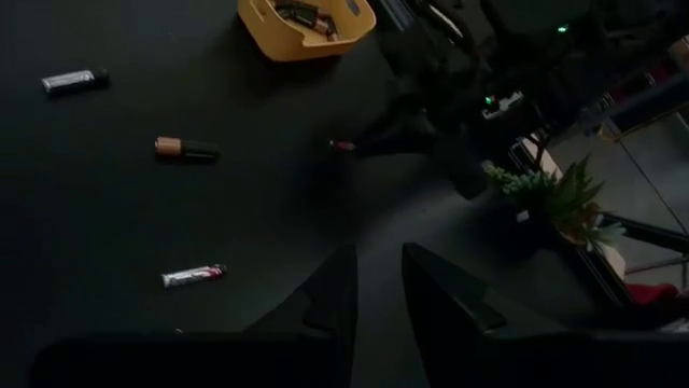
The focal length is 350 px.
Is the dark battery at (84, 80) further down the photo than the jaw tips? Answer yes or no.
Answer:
no
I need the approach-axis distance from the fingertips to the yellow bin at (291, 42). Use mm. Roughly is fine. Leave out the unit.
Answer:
298
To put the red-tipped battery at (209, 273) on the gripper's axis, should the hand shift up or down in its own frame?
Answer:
down
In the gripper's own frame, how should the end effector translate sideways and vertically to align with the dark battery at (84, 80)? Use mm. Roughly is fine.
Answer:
213 to the left, then 49 up
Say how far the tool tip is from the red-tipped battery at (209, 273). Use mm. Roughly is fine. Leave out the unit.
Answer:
191
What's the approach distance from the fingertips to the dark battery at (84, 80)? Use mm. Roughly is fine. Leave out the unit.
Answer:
184
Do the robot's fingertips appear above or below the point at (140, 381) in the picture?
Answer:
above
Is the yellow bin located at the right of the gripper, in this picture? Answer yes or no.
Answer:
no
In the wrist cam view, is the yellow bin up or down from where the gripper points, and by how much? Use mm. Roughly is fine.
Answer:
83 up
